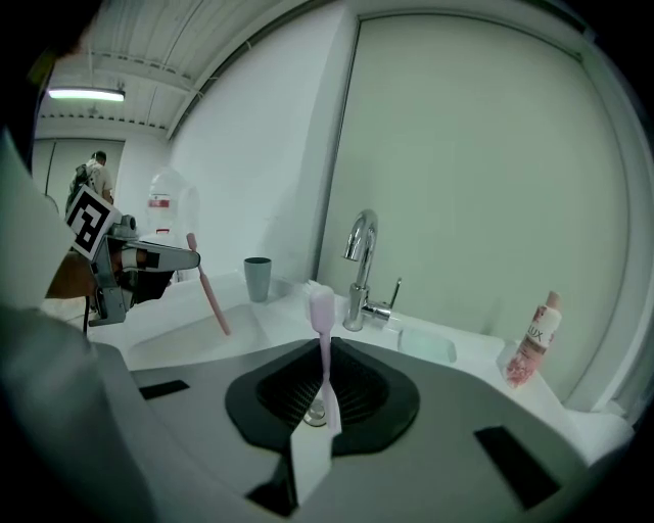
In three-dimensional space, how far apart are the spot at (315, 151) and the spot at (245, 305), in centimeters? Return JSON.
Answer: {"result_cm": 53.4}
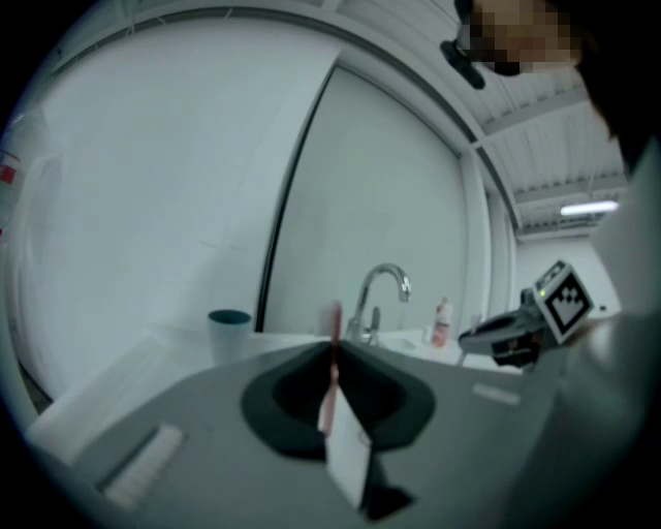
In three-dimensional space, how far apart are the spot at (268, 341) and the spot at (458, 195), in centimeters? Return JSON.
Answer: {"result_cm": 173.0}
